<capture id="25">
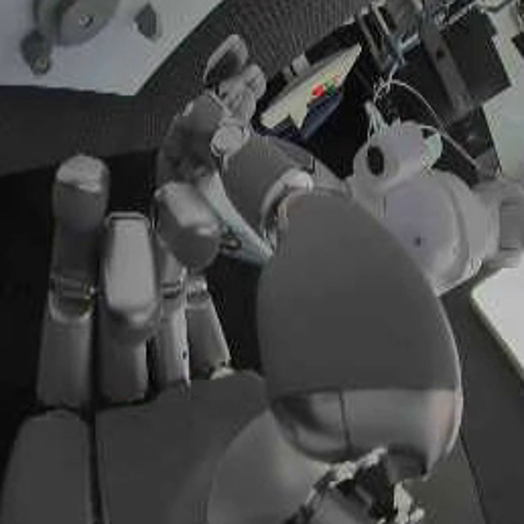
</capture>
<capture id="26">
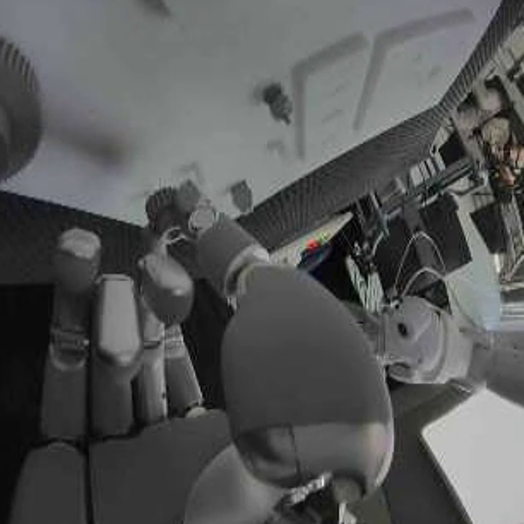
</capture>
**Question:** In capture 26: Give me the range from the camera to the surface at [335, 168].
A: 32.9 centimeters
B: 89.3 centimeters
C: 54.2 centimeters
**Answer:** A

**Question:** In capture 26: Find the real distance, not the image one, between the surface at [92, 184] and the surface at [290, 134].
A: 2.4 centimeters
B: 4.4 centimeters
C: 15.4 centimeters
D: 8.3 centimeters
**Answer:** C

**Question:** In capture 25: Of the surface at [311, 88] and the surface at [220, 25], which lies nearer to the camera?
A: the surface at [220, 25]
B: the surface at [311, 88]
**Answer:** A

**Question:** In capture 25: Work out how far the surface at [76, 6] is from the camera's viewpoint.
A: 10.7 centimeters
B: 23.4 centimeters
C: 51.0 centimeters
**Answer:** A

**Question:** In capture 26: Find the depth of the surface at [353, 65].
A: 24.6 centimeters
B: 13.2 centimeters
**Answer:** B

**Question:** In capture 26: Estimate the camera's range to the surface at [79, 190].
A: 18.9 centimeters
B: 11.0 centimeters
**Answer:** B

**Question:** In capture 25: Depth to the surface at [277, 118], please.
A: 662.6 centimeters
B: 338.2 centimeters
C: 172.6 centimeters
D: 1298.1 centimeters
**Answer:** C

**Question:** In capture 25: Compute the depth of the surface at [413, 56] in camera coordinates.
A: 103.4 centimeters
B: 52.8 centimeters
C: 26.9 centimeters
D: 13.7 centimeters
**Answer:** A

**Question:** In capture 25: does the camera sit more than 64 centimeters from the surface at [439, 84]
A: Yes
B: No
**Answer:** A

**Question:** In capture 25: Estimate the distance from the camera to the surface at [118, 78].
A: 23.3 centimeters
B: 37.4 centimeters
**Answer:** A

